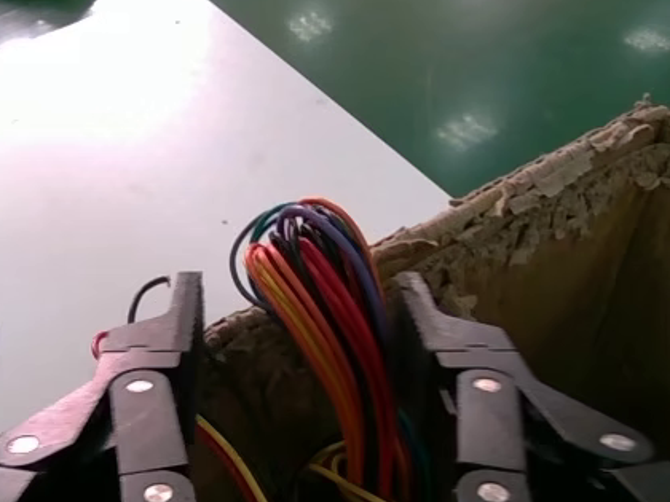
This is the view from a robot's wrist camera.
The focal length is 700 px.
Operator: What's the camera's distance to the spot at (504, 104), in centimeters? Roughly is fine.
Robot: Close to 188 cm.
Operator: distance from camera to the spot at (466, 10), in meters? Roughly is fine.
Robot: Approximately 2.18 m.
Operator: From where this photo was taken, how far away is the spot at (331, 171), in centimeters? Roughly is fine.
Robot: 63 cm or so.
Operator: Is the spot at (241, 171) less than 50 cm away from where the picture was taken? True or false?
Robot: false
